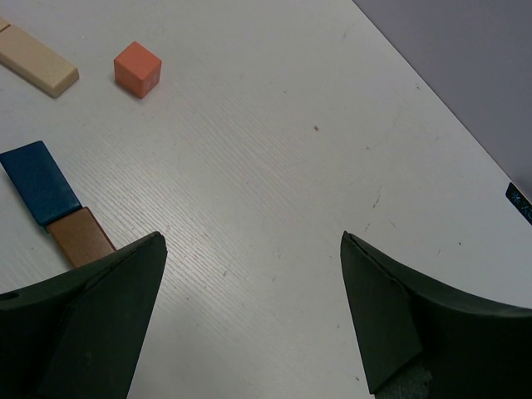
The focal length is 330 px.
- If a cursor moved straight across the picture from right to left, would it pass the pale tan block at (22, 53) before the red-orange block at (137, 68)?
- No.
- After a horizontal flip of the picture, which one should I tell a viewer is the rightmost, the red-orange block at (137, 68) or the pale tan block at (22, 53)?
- The pale tan block.
